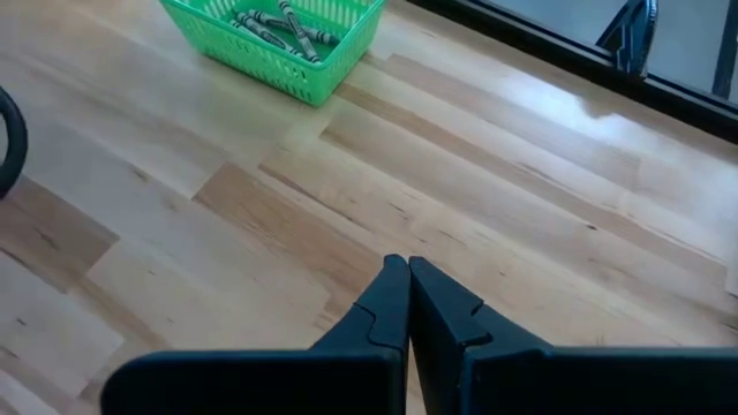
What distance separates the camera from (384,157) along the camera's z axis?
0.930 feet

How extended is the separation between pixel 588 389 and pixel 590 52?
1.234 ft

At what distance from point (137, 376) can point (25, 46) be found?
1.326ft

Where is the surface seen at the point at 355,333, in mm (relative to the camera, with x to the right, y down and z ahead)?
(-3, 21, 62)

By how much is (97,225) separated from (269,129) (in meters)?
0.131

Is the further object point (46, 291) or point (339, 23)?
point (339, 23)

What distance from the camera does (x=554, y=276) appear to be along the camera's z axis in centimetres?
25.2

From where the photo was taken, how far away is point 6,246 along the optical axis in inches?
9.12

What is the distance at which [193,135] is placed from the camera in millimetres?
279

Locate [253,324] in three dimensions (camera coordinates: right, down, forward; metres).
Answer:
(-0.073, 0.070, 0.223)

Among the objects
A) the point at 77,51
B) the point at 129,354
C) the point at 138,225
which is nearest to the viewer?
the point at 129,354

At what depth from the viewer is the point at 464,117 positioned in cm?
30.7

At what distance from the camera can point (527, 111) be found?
31.5cm

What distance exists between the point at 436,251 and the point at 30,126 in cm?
30.7

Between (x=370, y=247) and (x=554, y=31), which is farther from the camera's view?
(x=554, y=31)

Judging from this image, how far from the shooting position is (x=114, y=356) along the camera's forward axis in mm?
209

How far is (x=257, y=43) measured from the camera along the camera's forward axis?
0.254m
